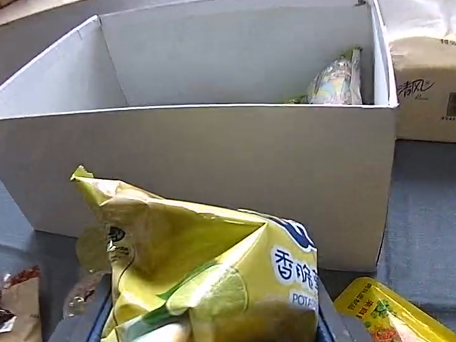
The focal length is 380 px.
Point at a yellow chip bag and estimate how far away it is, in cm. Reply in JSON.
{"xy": [208, 334], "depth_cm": 8.0}
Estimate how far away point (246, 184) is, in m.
0.20
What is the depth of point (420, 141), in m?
0.30
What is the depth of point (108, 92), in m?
0.42
